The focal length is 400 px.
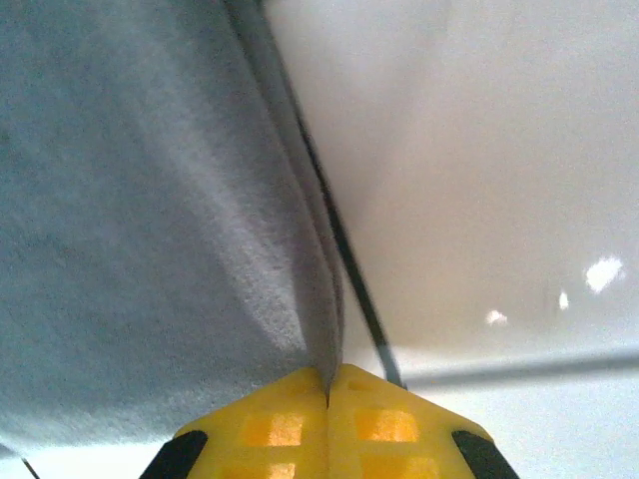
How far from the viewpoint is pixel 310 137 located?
87 millimetres

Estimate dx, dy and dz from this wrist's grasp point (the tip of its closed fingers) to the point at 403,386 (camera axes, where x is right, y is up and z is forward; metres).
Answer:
(0.021, -0.004, 0.012)

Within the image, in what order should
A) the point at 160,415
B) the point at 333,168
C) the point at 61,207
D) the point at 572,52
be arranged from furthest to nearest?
the point at 160,415
the point at 61,207
the point at 333,168
the point at 572,52

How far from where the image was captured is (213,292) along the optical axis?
0.353 feet

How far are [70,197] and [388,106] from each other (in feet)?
0.297

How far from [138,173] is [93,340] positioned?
0.068 m

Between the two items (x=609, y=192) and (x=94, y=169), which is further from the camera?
(x=94, y=169)

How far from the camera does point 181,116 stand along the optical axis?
88mm

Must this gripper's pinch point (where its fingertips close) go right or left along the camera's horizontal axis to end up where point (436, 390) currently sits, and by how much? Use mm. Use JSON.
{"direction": "right", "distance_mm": 29}

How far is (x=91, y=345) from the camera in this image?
13.4 centimetres

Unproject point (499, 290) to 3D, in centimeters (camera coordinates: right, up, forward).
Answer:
(4.0, -1.0, 8.7)

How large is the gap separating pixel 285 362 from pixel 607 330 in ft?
0.252

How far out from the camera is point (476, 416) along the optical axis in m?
0.102

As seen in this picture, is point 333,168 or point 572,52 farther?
point 333,168

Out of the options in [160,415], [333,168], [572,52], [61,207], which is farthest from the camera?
[160,415]

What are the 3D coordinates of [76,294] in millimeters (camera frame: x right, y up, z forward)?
(-78, -16, 126)

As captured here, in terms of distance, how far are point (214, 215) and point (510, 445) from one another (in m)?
0.097

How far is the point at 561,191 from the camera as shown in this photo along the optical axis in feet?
0.248

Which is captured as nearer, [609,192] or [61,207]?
[609,192]

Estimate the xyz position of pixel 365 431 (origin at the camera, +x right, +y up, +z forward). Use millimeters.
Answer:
(8, -33, 69)

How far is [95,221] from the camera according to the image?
0.364ft

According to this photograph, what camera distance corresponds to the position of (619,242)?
7.6cm

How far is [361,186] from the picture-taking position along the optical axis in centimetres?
8.7

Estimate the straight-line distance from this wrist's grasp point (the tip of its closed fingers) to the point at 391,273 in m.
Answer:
0.031

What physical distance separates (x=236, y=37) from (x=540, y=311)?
87mm

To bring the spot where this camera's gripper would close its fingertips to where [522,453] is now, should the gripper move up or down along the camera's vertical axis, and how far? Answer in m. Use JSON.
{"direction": "down", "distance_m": 0.020}

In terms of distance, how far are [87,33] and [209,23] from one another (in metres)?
0.031
